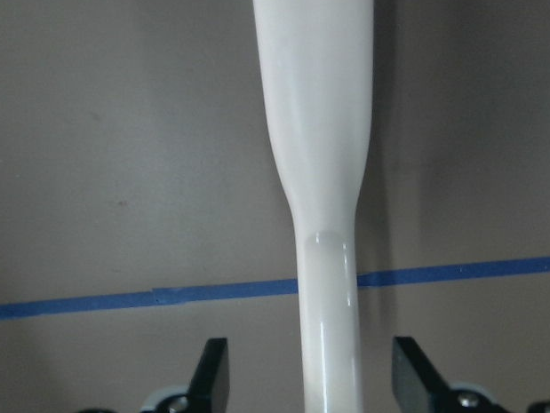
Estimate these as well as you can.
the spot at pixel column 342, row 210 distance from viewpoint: 155 mm
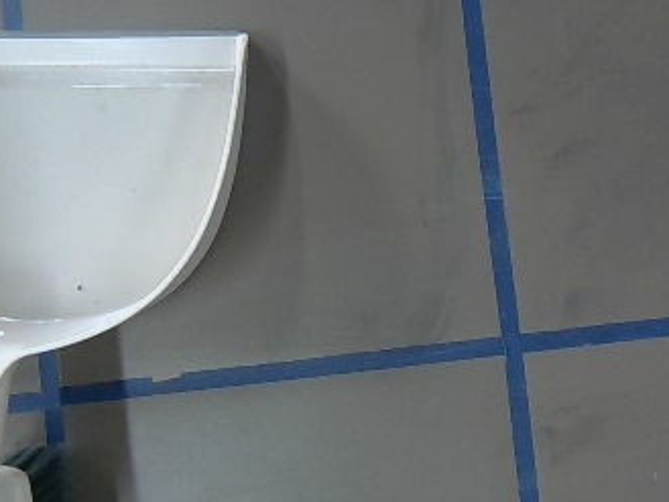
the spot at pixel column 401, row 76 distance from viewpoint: 489 mm
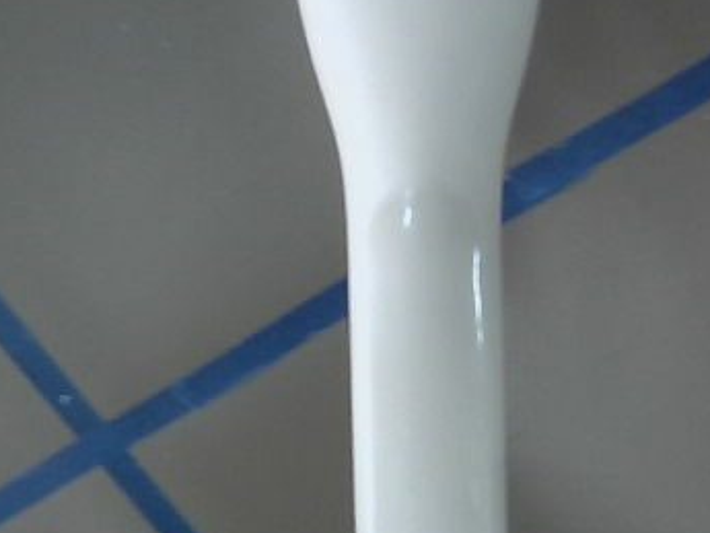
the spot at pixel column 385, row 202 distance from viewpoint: 144 mm
